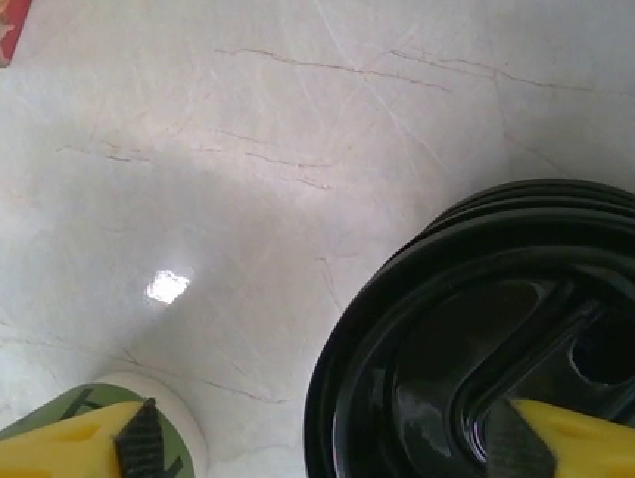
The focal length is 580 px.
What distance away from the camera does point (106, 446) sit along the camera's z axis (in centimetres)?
7.5

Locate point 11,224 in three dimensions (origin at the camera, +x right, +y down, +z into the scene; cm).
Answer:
(-12.1, -0.6, 22.7)

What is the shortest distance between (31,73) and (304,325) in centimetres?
13.2

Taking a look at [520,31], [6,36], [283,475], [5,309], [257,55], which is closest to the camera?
[520,31]

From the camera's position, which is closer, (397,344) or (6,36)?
(397,344)

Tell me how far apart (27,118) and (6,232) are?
0.05 m

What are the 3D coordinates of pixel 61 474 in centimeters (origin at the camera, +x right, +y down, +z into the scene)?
(-3.0, 2.8, 6.9)

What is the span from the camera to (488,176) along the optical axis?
0.16m

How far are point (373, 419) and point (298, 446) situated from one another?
0.10 m

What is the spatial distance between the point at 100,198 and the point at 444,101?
0.13 m

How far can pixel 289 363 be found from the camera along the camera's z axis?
0.20 m

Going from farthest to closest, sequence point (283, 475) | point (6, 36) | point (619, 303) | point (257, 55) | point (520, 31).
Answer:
point (283, 475), point (6, 36), point (257, 55), point (520, 31), point (619, 303)

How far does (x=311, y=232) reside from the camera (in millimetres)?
187

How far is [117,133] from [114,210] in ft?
0.09

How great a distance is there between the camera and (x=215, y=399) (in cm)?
22.0

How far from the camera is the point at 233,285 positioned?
0.20m

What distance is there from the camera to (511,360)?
4.38 inches

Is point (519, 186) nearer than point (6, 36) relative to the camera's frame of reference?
Yes

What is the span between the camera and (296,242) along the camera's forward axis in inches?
7.46

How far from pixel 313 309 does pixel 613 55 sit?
11.5 centimetres

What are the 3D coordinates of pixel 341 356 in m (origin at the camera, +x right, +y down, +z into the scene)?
(0.004, 0.022, 0.109)

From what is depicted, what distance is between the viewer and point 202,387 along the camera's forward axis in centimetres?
22.0
